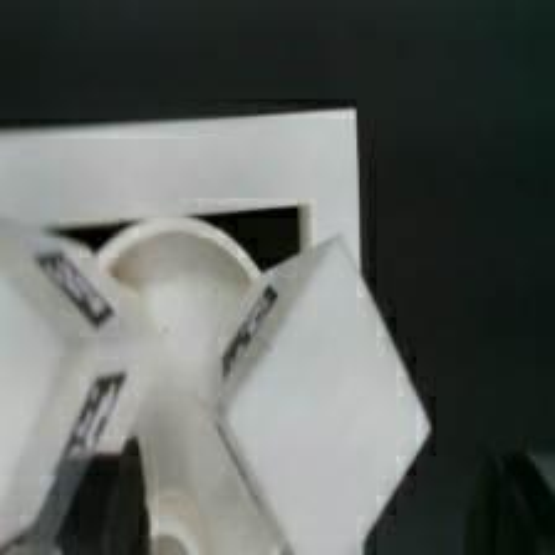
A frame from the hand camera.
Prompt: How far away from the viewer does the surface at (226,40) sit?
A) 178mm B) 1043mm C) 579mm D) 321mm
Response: A

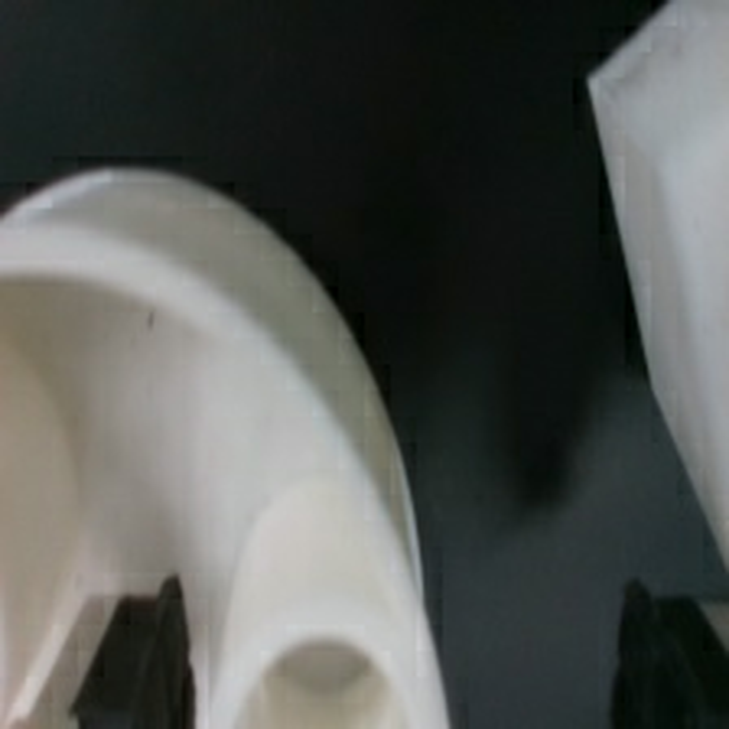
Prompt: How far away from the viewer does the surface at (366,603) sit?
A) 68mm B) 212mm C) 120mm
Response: A

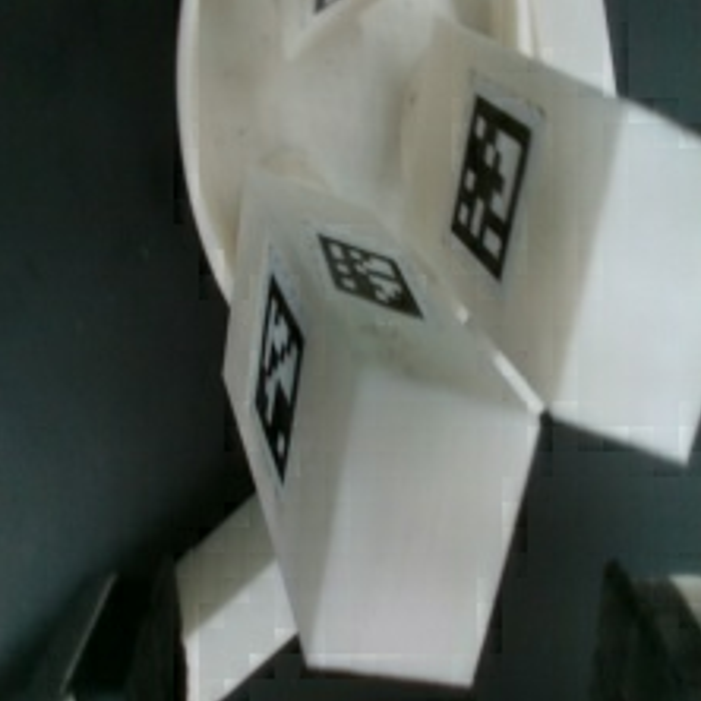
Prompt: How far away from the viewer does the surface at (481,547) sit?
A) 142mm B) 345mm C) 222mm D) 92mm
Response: D

